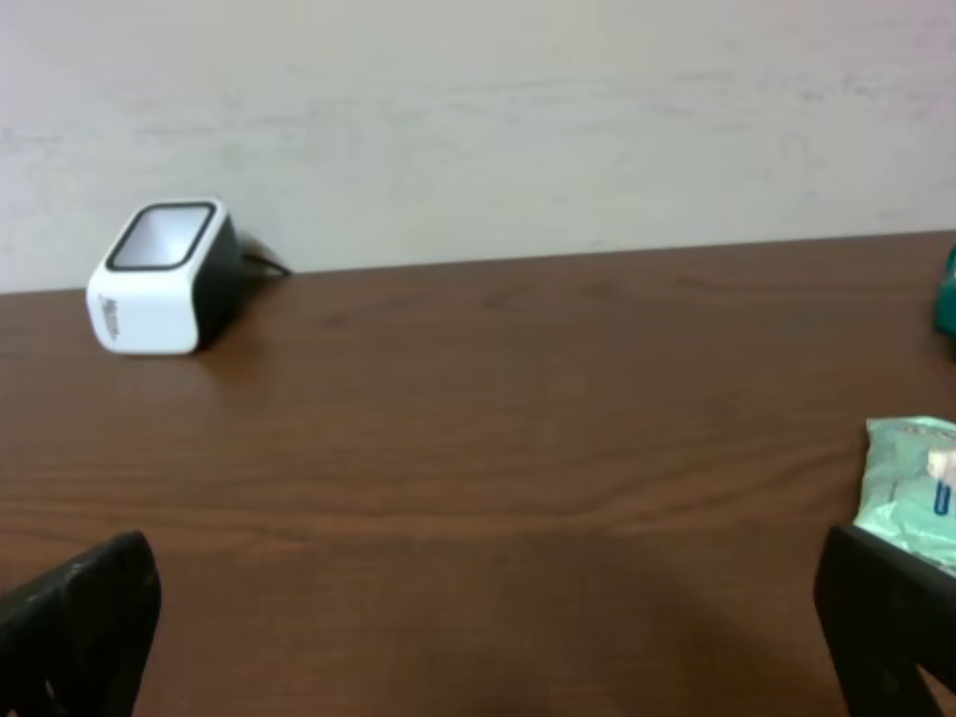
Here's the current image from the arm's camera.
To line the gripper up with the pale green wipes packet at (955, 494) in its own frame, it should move 206 millimeters to the right and 99 millimeters down.
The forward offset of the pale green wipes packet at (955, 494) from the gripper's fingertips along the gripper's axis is 158 millimeters.
